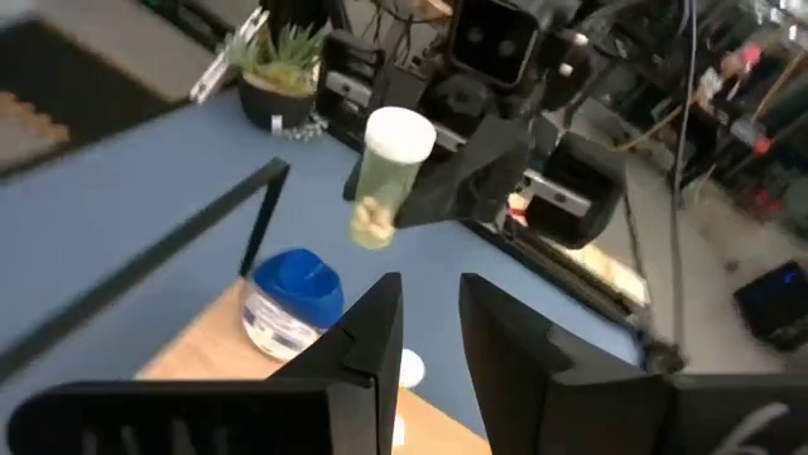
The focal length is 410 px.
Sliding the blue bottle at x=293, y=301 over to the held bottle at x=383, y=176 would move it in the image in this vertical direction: up.
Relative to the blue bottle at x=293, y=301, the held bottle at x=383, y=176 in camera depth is closer.
